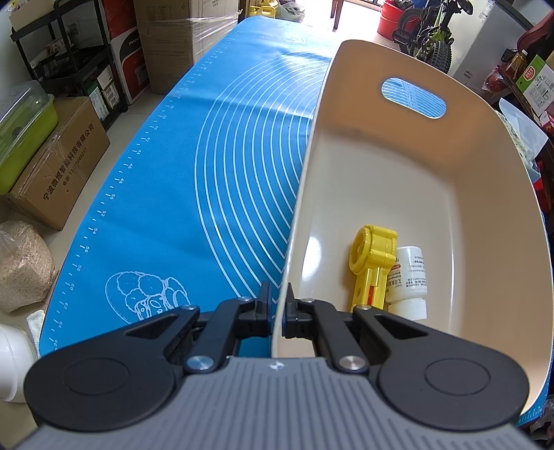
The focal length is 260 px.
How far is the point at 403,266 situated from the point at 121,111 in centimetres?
115.0

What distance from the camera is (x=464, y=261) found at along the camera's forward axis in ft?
0.739

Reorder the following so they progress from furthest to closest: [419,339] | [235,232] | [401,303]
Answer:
[235,232] > [401,303] > [419,339]

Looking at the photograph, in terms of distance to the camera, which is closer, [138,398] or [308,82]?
[138,398]

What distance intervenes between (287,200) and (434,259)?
0.165 metres

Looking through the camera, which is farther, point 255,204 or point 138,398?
point 255,204

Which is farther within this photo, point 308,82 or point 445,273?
point 308,82

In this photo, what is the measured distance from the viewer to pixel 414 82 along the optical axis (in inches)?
8.49

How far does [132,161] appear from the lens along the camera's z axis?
243 millimetres

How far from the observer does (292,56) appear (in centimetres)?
36.6

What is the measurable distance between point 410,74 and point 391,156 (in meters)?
0.105

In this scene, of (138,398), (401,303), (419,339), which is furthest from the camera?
(401,303)

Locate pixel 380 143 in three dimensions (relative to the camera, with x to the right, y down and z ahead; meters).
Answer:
(0.125, -0.103, 0.288)

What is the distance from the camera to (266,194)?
9.54 inches

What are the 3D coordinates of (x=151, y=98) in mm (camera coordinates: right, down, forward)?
(-558, -568, 935)

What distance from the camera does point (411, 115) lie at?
0.251 m

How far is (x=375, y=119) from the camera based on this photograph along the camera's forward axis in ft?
0.882

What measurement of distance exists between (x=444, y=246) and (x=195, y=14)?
3.045 feet

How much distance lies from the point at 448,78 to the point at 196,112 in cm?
29.4

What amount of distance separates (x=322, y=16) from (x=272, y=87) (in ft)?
6.495

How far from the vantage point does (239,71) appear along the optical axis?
330mm

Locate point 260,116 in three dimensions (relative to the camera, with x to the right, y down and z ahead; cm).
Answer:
(-2.1, -13.3, 28.9)

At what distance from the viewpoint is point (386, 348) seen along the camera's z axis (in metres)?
0.063
